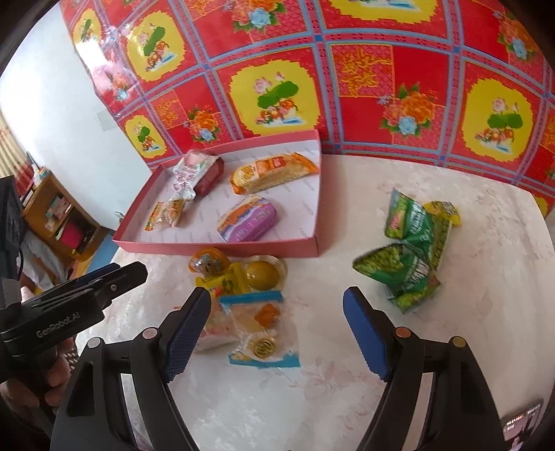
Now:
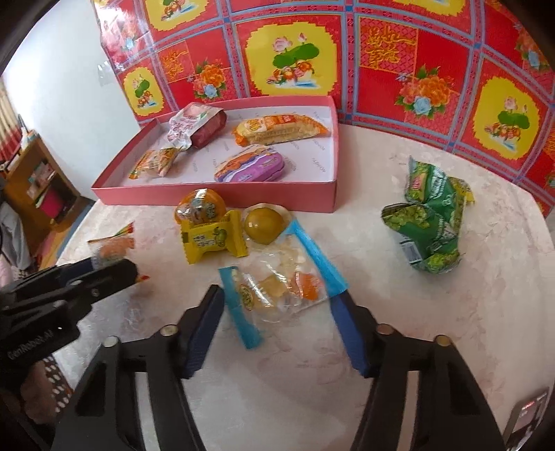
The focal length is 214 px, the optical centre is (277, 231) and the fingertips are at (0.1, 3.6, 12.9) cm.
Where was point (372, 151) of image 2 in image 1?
[359, 184]
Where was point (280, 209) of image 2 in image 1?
[272, 259]
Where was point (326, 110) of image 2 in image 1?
[315, 143]
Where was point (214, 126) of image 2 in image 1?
[213, 174]
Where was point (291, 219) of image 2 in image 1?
[283, 268]
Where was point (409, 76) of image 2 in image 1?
[390, 98]
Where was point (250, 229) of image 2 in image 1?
[249, 280]
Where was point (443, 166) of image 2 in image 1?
[431, 187]
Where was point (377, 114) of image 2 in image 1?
[364, 141]
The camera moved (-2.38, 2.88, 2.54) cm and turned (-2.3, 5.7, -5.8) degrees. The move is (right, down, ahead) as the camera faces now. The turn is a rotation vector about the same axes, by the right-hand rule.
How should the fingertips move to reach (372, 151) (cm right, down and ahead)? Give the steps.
Same point in image 1: (359, 184)
Lens distortion: too large to triangulate
Estimated depth: about 18.4 cm
Right of the camera: about 9.3 cm
Down from the camera: about -7.9 cm
Offset = (right, down, depth) - fingertips = (9.3, -7.9, 18.4) - (0.1, 3.6, 12.9) = (9.2, -11.5, 5.5) cm
Would closing now pinch that exact spot? no
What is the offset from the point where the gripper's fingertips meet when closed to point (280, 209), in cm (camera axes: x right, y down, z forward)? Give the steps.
Same point in image 1: (272, 259)
Lens distortion: small
With the camera's turn undone = (272, 259) rotated by (2.3, -5.7, 5.8) degrees = (248, 249)
Shift in y = 249 - 209 = 40 px
Pixels from centre = 249 - 231 = 18 px
Depth = (focal length * move down - pixels from centre * move ahead) / shift = (214 * 2.88 - 18 * 2.54) / 40 = (616.32 - 45.72) / 40 = 570.6 / 40 = 14.3 cm
Right of the camera = (x - centre x) * depth / focal length = (280 - 277) * 14.3 / 214 = 0.2 cm
Down from the camera = (y - centre y) * depth / focal length = (209 - 231) * 14.3 / 214 = -1.5 cm
Offset = (right, down, depth) - fingertips = (0.2, -1.5, 14.3) - (0.1, 3.6, 12.9) = (0.1, -5.1, 1.4) cm
Would closing now pinch that exact spot? no
